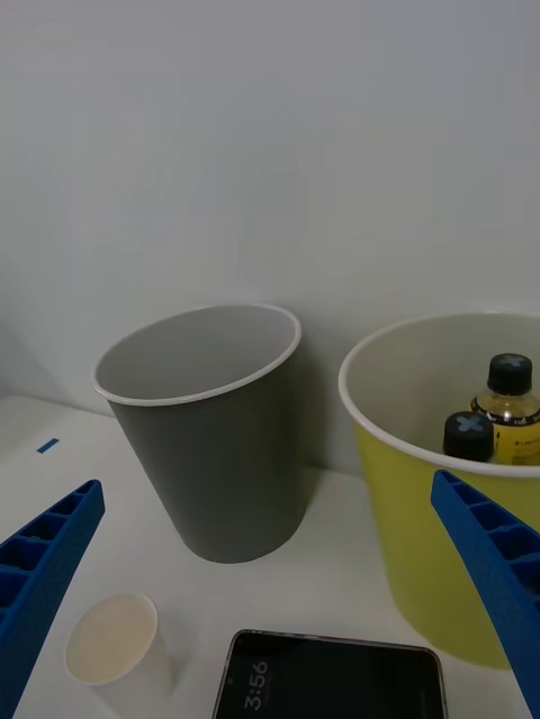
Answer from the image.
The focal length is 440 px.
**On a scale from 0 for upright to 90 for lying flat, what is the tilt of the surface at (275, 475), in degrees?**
6

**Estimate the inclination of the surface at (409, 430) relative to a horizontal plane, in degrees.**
78

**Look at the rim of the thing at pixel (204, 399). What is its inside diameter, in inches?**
7.7

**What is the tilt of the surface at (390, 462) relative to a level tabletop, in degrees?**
81

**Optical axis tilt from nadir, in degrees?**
63

